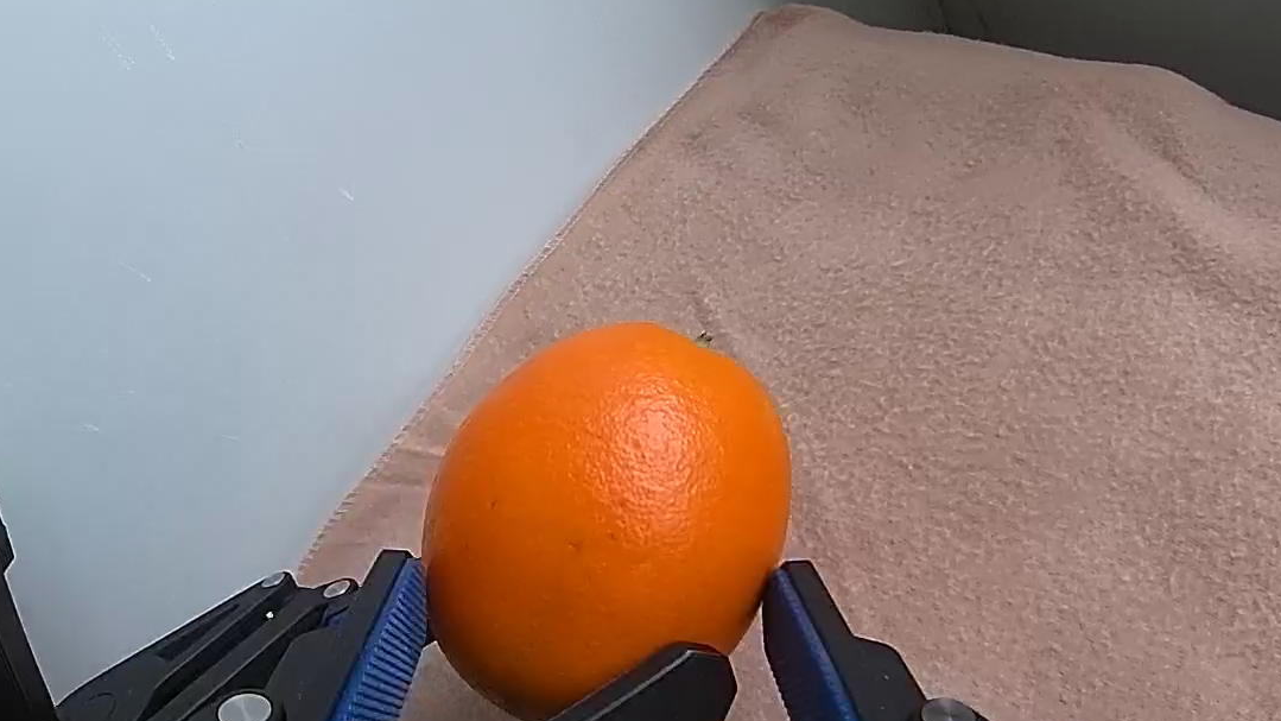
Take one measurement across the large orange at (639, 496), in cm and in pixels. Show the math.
Real span ≈ 6.4 cm
Edge pixels: (426, 575), (786, 443)
Apparent span = sqrt((786 - 426)^2 + (575 - 443)^2) = 383 px
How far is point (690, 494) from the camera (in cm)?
10.7
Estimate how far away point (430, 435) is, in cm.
25.7
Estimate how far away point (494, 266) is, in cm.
26.1
